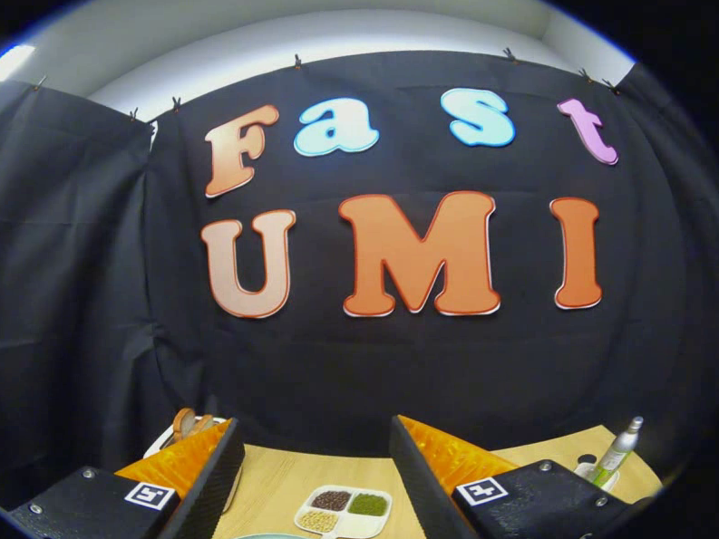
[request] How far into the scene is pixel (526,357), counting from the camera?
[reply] 60.7 centimetres.
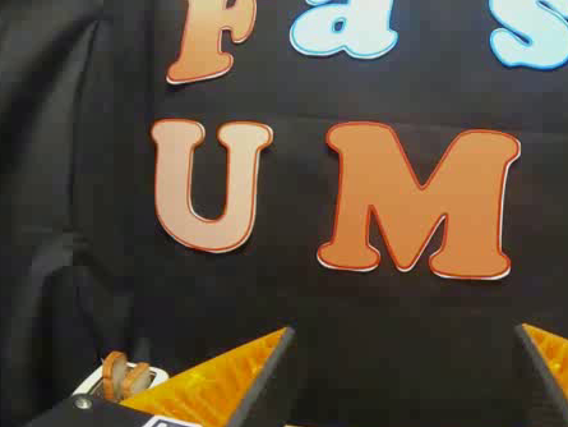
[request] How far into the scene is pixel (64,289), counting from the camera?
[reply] 98.4 centimetres.
